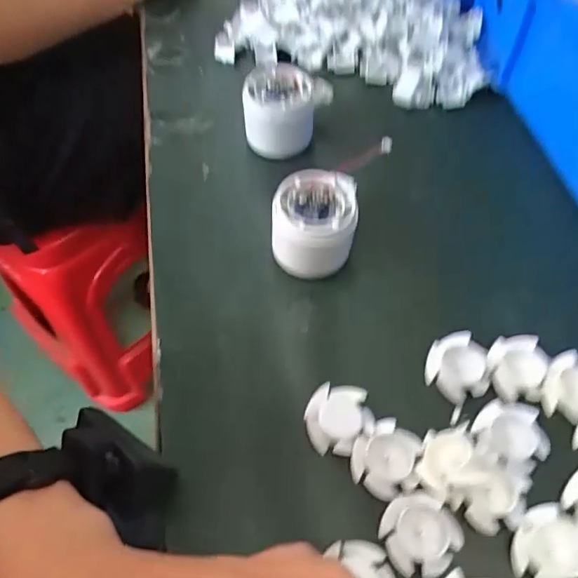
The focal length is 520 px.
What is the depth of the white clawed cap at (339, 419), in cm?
32.1
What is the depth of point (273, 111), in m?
0.422
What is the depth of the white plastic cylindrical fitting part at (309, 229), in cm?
38.0
